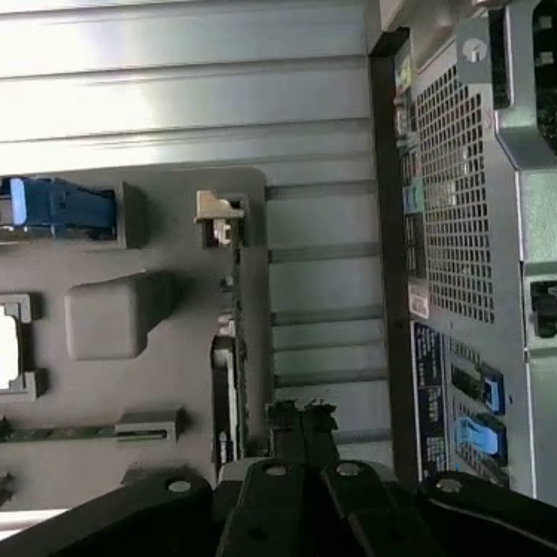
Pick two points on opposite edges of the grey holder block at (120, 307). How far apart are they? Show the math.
Actual size ≈ 3.0 cm
Edges: (118, 279), (124, 358)
Size in pixels = sqrt((124 - 118)^2 + (358 - 279)^2) = 79 px
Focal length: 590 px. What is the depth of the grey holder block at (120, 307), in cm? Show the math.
Distance from the camera = focal length * actual size / size in pixels = 590 * 3.0 / 79 = 22.4 cm
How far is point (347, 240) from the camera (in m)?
0.370
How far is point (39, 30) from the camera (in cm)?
36.6
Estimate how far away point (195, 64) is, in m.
0.367
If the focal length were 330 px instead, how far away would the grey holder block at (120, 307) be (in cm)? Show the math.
Distance from the camera = focal length * actual size / size in pixels = 330 * 3.0 / 79 = 12.5 cm
